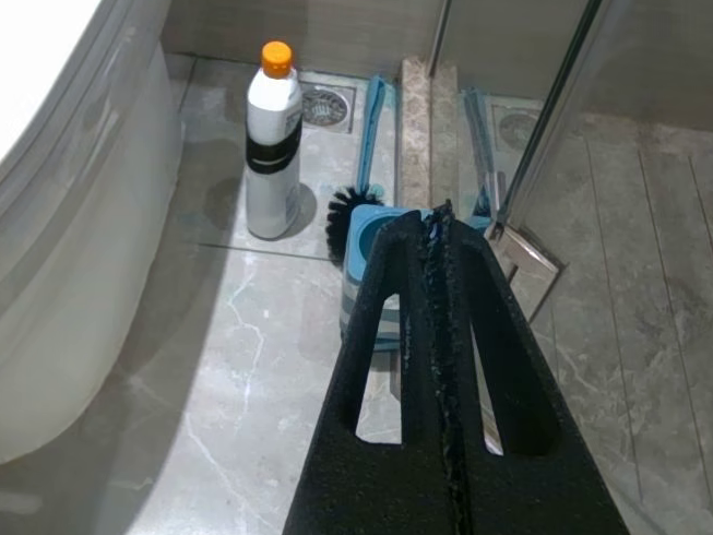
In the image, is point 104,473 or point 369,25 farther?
point 369,25

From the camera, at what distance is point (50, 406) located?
675mm

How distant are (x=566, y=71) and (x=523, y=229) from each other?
13.5 cm

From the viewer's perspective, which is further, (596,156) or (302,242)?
(302,242)

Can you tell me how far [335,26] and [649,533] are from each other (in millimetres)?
774

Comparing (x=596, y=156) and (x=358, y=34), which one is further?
(x=358, y=34)

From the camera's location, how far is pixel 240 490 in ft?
2.412

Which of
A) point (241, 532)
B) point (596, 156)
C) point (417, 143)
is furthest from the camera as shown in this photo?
point (417, 143)

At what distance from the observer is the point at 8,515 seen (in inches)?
27.28

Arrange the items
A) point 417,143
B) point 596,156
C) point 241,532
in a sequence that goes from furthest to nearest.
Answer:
point 417,143, point 241,532, point 596,156

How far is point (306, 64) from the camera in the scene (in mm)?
1077

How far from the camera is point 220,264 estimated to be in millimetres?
885

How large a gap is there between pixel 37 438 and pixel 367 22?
703mm

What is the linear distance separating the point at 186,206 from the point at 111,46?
0.413 metres

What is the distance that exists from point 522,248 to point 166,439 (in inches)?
17.39

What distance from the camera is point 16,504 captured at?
69.9cm

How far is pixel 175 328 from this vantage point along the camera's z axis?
82.9 cm

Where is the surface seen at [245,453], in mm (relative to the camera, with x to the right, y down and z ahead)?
(-121, 201, 758)

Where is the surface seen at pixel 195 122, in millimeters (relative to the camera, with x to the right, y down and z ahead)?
(-231, -209, 1006)

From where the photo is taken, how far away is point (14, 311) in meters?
0.555

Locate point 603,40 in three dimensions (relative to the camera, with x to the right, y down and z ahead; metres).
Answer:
(0.146, -0.135, 0.413)

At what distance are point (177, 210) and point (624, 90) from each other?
63.8 centimetres

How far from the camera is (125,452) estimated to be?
74.1 centimetres
